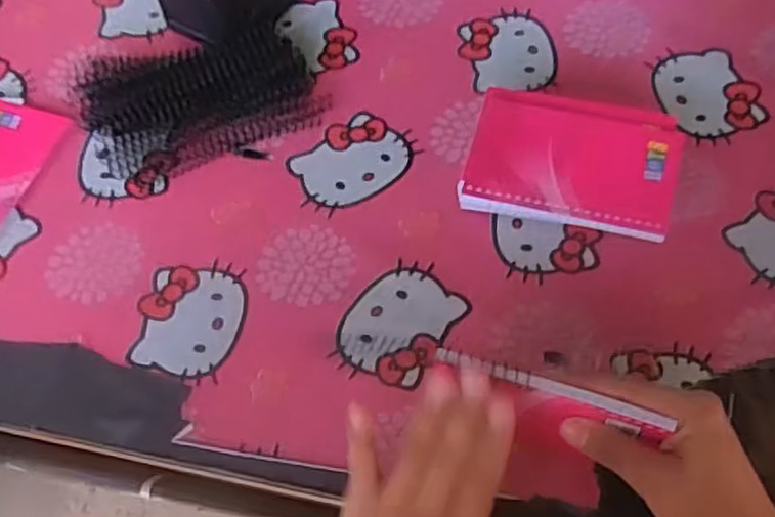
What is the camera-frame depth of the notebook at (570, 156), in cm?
45.3
